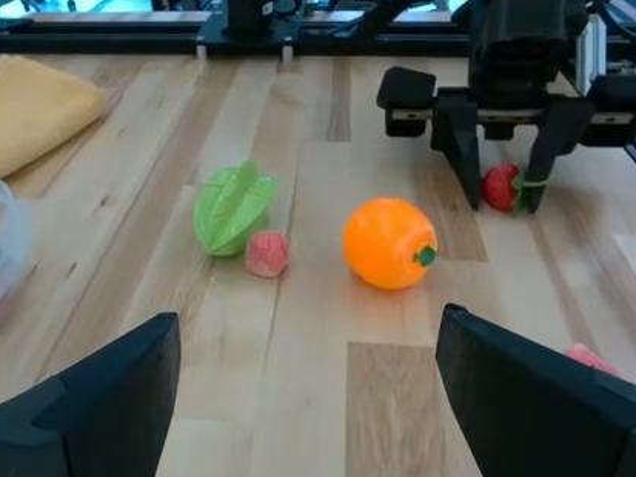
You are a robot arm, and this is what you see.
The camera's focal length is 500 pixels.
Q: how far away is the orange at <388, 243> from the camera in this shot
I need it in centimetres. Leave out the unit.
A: 29.5
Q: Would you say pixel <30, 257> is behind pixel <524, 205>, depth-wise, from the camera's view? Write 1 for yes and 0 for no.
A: 0
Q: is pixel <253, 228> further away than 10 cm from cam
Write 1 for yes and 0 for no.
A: 1
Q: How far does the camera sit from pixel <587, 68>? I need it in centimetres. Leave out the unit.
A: 55.7
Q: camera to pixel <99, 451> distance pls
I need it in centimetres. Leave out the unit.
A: 6.4
